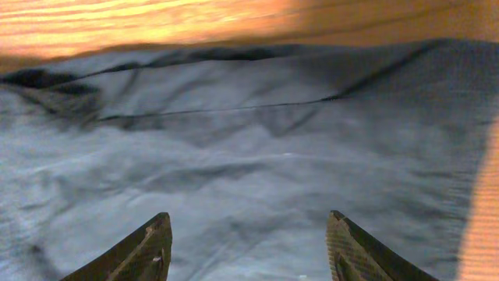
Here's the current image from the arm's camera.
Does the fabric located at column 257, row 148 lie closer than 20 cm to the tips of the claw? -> yes
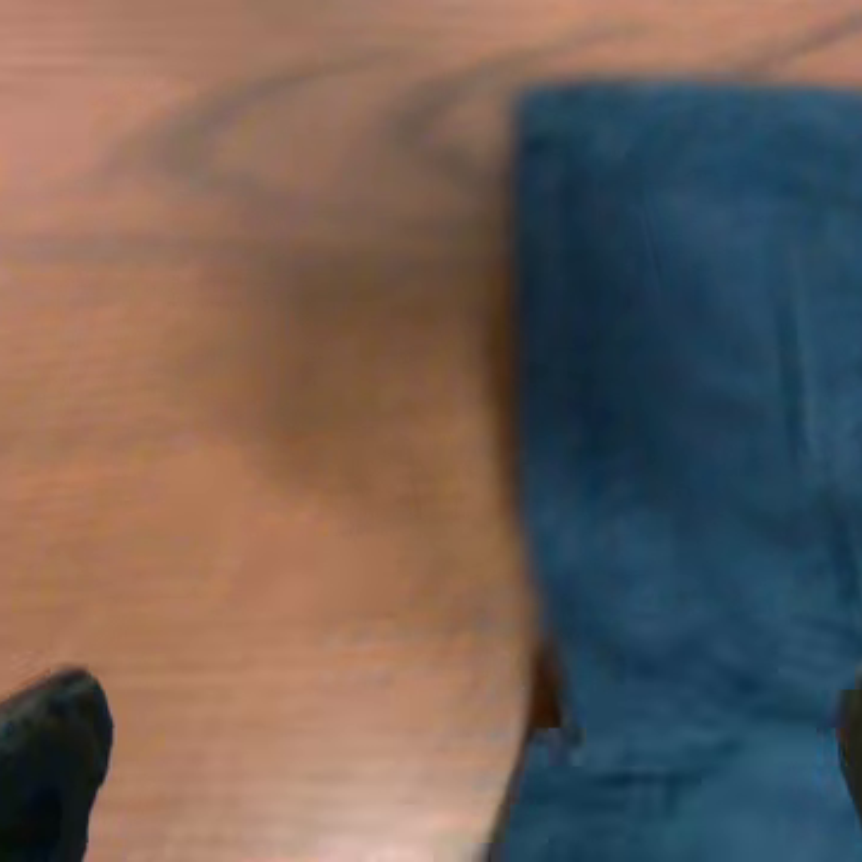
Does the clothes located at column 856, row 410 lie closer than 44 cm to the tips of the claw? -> yes
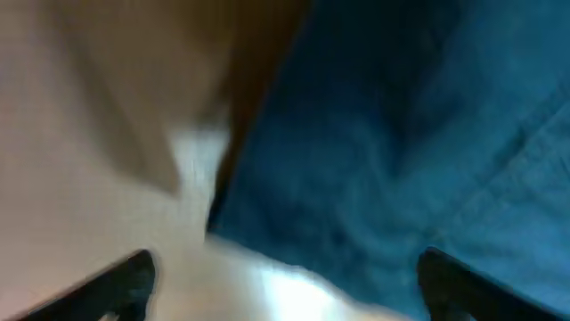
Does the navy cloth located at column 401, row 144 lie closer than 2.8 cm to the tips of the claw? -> no
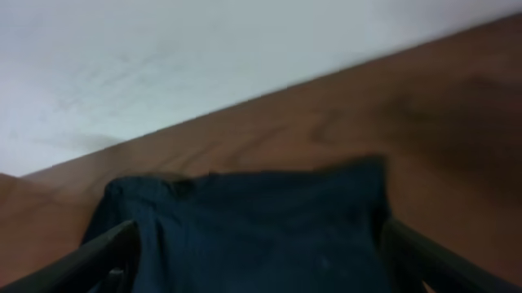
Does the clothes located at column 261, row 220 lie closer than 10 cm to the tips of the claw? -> no
